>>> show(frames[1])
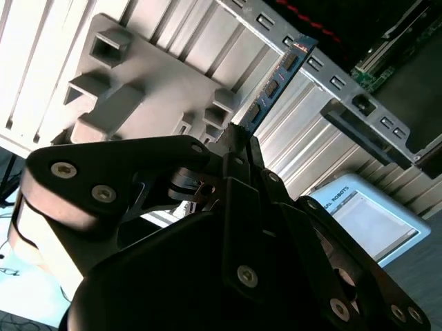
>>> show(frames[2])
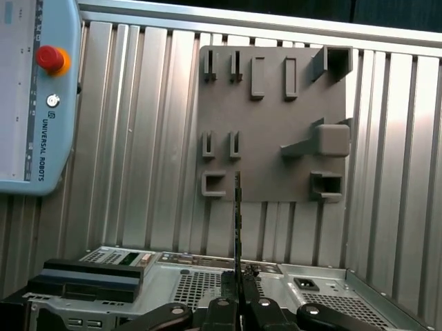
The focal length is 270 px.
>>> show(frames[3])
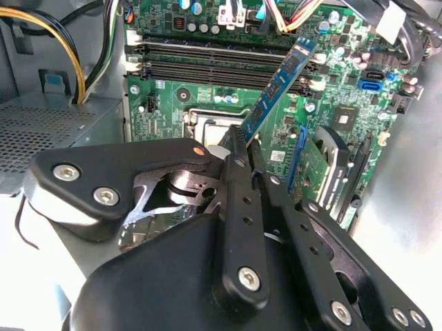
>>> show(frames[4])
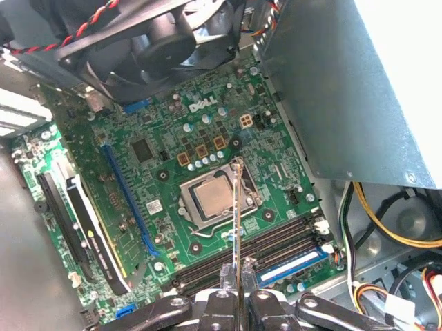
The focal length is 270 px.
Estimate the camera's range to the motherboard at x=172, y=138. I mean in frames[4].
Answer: 25.8 centimeters
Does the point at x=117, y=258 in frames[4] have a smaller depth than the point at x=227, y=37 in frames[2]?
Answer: yes
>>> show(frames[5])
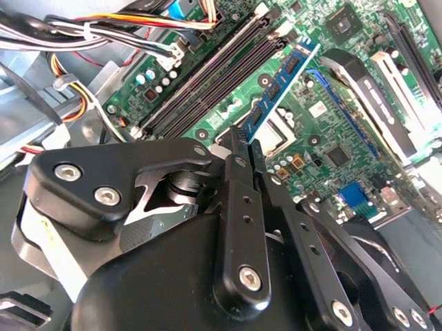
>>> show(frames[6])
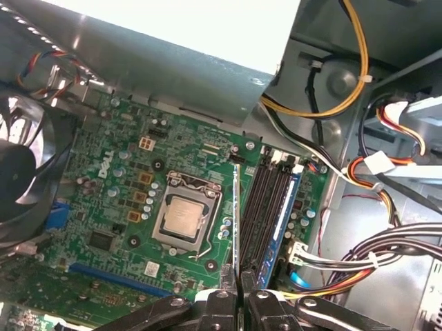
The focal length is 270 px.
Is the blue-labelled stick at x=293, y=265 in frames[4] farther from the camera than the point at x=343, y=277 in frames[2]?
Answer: no
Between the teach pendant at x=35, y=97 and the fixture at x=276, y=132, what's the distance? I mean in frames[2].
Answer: 32.1 centimeters
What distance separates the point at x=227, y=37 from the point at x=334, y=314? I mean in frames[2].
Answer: 37.7 centimeters
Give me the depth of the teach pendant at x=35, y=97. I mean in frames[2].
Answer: 34.8 centimeters
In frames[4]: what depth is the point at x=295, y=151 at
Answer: 26.2 centimeters
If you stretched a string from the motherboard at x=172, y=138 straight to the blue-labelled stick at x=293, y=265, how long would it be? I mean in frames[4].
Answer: 15.9 centimeters
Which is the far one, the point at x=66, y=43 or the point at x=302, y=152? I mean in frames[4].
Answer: the point at x=302, y=152
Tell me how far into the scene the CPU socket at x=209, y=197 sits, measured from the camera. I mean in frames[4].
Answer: 25.3 centimeters
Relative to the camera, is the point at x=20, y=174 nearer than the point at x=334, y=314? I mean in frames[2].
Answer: no
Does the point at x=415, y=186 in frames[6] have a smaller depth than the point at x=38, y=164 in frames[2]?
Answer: yes
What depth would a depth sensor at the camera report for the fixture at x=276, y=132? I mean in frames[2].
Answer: 38.0 centimeters
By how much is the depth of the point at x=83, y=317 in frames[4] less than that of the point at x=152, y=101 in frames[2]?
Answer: 13.8 centimeters
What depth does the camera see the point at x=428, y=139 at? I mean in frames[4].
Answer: 12.0 centimeters
